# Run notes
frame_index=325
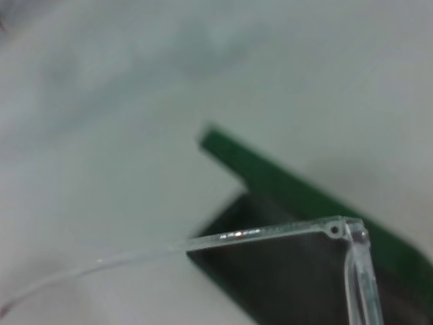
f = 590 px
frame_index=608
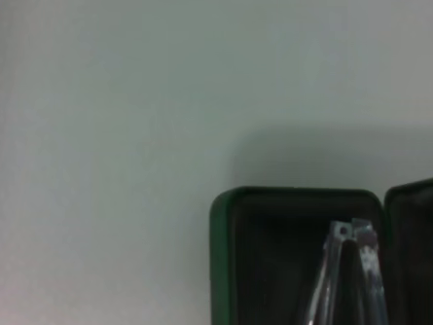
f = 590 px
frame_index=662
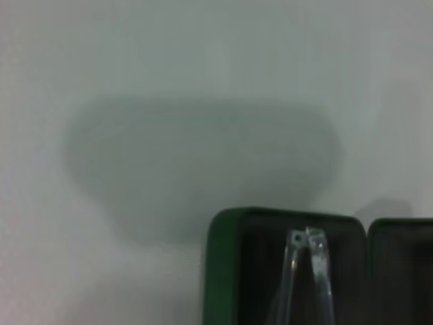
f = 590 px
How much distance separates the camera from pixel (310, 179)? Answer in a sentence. Seen from the camera, pixel (310, 179) lies at a depth of 9.1 inches.
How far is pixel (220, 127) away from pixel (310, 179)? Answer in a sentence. The estimated distance from pixel (310, 179) to pixel (220, 127) is 1.7 inches.
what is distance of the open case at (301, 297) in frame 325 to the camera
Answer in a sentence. The open case at (301, 297) in frame 325 is at a depth of 14.0 inches.
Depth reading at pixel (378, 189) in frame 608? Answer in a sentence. From the lens, pixel (378, 189) in frame 608 is about 9.2 inches away.
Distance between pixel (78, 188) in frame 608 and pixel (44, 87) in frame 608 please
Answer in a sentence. A string stretched from pixel (78, 188) in frame 608 to pixel (44, 87) in frame 608 would measure 1.5 inches.
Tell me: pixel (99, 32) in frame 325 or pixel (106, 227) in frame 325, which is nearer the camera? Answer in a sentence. In the depth comparison of pixel (99, 32) in frame 325 and pixel (106, 227) in frame 325, the closer one is pixel (106, 227) in frame 325.
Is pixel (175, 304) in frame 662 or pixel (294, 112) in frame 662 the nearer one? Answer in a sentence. Between pixel (175, 304) in frame 662 and pixel (294, 112) in frame 662, the lens is nearest to pixel (175, 304) in frame 662.
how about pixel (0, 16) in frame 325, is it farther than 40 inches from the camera no
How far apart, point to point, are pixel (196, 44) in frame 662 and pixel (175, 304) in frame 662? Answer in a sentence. The distance of pixel (196, 44) in frame 662 from pixel (175, 304) in frame 662 is about 3.6 inches.
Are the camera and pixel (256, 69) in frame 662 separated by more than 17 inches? no
